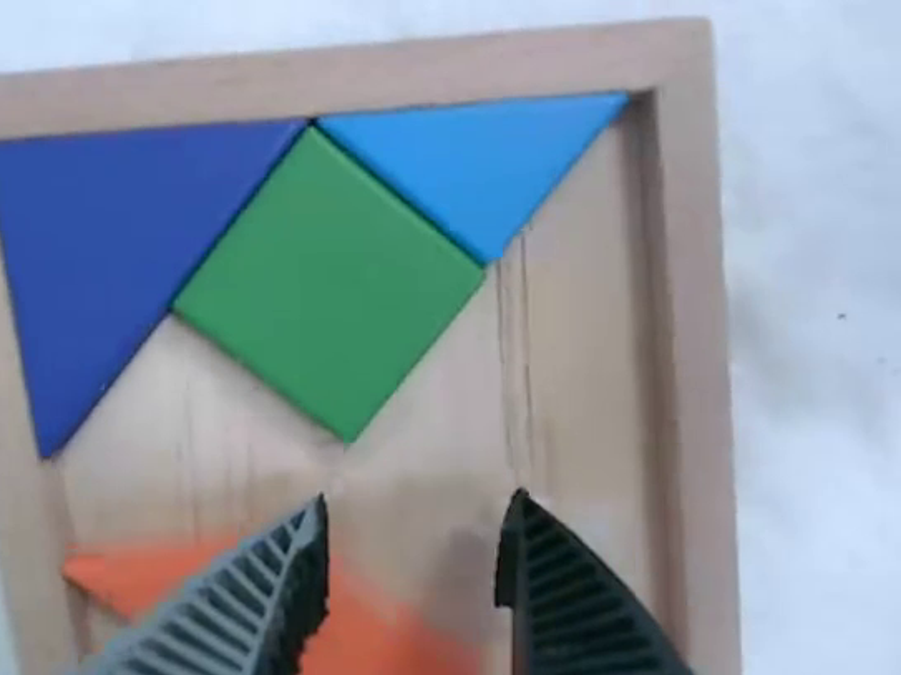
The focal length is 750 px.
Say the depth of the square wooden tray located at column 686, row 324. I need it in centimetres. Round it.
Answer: Approximately 13 cm.
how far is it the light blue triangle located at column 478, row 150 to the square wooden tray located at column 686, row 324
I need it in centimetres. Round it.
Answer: Just about 5 cm.
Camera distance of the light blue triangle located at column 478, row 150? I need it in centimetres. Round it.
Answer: It's 12 cm away.
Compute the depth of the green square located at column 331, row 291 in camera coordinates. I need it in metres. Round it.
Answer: It's about 0.12 m away.
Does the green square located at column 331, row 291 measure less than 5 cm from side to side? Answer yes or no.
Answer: yes
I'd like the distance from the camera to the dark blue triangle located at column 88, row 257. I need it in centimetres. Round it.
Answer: I'd say 12 cm.
